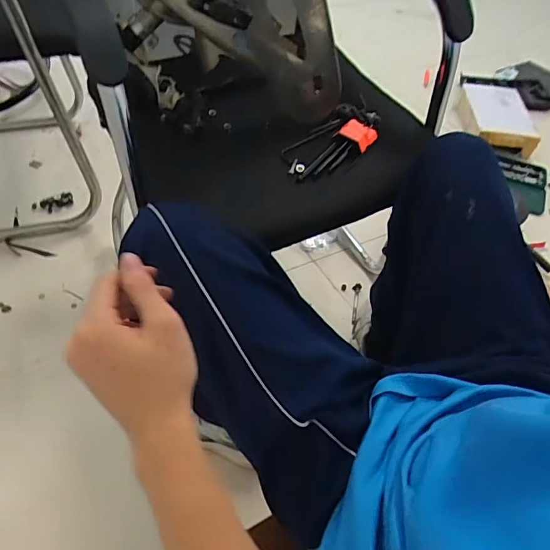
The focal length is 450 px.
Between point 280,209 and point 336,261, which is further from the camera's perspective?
point 336,261

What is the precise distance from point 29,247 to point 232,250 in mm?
858

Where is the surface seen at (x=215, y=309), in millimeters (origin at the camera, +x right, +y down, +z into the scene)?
(-56, 32, 423)

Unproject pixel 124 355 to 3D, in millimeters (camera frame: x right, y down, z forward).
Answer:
(-97, 52, 289)

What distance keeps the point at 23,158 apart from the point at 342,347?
1.305 meters

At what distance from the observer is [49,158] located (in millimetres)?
1383

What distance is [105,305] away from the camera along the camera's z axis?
0.302 metres

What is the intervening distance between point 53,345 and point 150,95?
0.550 m

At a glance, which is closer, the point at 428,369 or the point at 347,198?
the point at 428,369

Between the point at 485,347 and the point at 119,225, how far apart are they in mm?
807

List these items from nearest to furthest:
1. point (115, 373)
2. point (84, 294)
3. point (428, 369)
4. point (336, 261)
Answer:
point (115, 373), point (428, 369), point (84, 294), point (336, 261)

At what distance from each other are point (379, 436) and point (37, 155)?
1361mm

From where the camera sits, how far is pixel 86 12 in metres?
0.466

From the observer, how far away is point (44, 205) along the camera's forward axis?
1.192m

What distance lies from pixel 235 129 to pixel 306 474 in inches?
19.53

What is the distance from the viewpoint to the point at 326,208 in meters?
0.631

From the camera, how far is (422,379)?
0.500 metres

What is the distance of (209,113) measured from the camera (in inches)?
27.75

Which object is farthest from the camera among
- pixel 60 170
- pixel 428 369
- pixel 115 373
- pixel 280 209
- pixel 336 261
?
pixel 60 170

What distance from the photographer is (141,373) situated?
0.290 m

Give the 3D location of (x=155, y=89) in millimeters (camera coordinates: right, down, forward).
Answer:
(-181, -279, 676)

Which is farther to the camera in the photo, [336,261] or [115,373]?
[336,261]

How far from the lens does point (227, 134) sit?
2.275 ft
